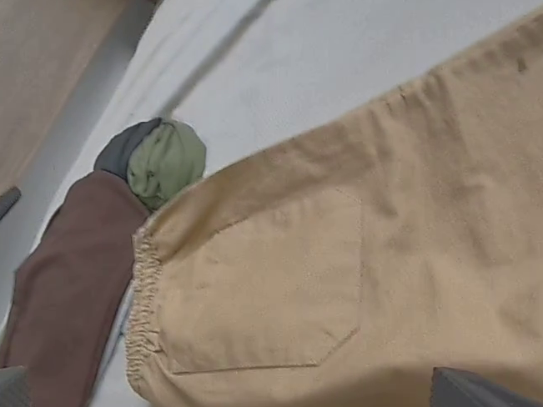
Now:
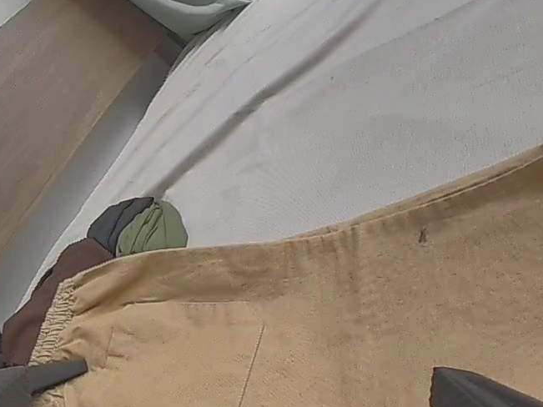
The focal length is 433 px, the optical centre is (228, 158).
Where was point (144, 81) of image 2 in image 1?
[130, 20]
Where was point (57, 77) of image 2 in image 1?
[41, 22]
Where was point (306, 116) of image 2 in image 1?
[323, 4]
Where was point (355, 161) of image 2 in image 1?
[392, 30]
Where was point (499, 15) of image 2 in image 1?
out of view
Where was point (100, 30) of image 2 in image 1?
out of view
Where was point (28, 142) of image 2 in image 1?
[18, 91]
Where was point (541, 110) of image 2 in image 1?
out of view
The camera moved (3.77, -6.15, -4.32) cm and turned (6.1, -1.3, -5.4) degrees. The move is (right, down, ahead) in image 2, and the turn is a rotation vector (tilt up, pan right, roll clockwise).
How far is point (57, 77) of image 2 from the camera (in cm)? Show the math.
In image 1: (41, 22)
Lens distortion: too large to triangulate
Depth by eye ≈ 118.0 cm
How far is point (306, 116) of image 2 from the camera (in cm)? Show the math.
In image 1: (323, 4)
Lens distortion: too large to triangulate
Depth by eye ≈ 53.4 cm
